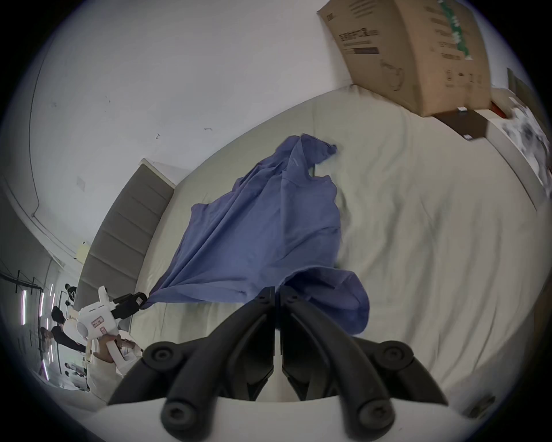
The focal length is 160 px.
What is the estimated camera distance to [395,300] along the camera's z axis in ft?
0.56

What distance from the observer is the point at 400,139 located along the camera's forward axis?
0.987ft

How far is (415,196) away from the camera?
8.89 inches

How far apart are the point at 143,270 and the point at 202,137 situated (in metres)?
0.91

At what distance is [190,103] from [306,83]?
0.69 metres

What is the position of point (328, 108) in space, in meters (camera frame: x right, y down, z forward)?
(0.224, -0.477, 0.565)

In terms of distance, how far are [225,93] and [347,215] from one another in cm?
93.9

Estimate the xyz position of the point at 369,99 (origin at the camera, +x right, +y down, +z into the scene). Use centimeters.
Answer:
(38.5, -50.0, 47.2)

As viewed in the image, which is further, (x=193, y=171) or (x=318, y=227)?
(x=193, y=171)

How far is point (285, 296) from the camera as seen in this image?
0.303ft

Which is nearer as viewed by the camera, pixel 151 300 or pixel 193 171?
pixel 151 300

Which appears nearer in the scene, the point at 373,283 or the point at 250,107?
the point at 373,283

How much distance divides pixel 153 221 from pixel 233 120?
861 millimetres

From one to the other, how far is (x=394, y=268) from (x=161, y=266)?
0.78 metres

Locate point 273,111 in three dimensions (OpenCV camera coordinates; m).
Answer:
(-0.014, -0.650, 0.832)

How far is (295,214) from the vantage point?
12.39 inches

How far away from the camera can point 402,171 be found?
0.860 feet

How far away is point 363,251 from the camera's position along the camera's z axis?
0.772ft

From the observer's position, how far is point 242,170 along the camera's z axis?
1.976 feet

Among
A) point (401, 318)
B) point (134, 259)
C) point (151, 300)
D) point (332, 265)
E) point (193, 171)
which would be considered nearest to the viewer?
point (401, 318)

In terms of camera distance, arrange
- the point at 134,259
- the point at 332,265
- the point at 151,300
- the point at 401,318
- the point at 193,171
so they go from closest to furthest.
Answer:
the point at 401,318, the point at 332,265, the point at 151,300, the point at 134,259, the point at 193,171

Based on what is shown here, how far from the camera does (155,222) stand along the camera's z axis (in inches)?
37.14

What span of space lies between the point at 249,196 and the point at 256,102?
71.6 centimetres
